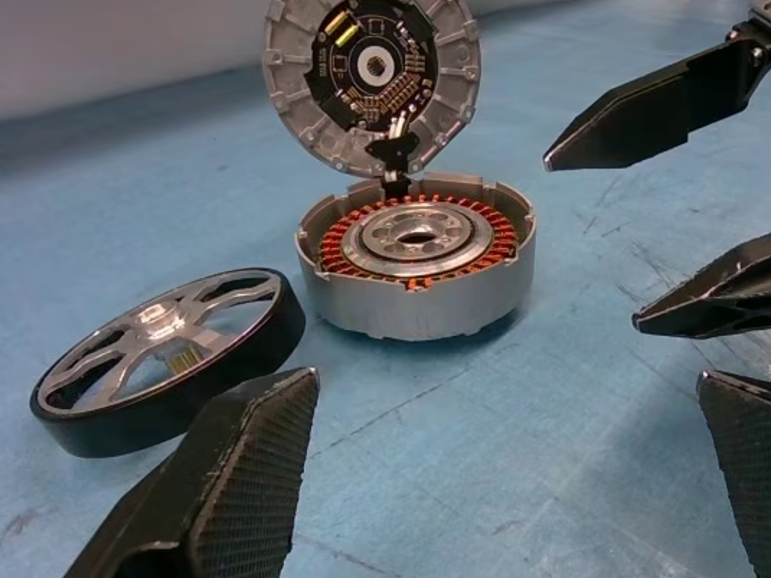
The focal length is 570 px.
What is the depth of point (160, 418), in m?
0.15
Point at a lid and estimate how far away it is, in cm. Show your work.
Pixel: (368, 62)
Endpoints: (265, 80), (479, 80)
Span in pixels = 479 - 265 = 214 px
Real span ≈ 8.1 cm
Depth = focal length * real span / span in pixels = 570 * 8.1 / 214 = 21.6 cm
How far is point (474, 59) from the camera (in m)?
0.22
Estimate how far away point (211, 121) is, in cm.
39.4
